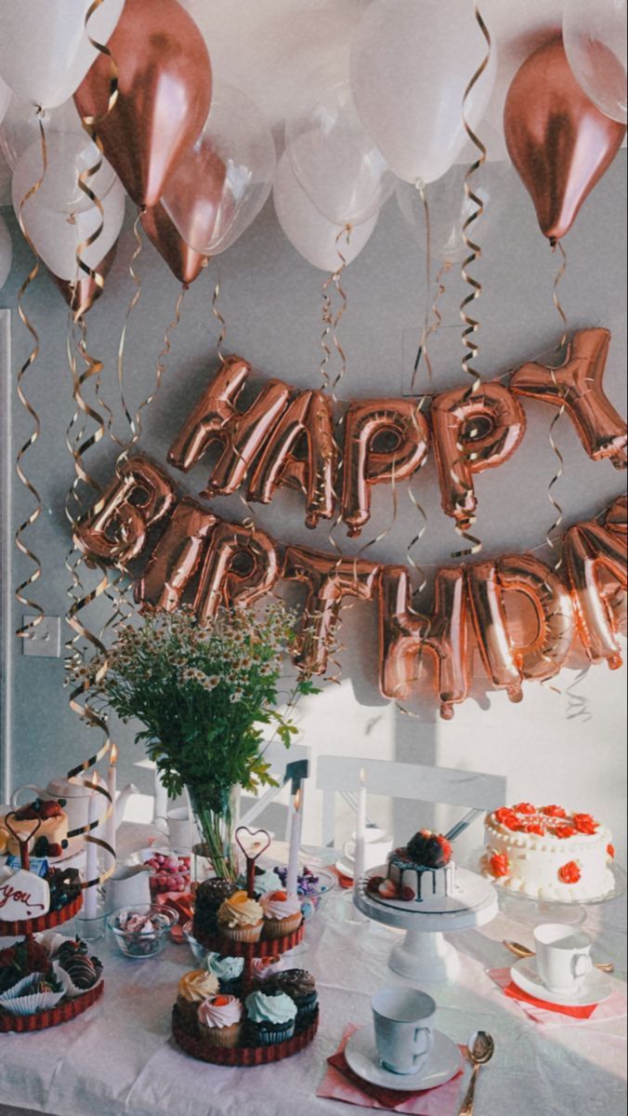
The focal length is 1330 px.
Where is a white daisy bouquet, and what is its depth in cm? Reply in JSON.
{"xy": [204, 702], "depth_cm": 239.0}
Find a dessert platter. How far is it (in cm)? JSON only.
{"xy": [245, 977], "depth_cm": 223.7}
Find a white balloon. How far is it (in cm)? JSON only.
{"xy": [338, 158], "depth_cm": 263.3}
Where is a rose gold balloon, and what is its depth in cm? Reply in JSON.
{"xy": [423, 636], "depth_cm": 340.1}
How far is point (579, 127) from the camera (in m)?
2.354
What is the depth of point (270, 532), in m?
3.664
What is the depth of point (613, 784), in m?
3.389
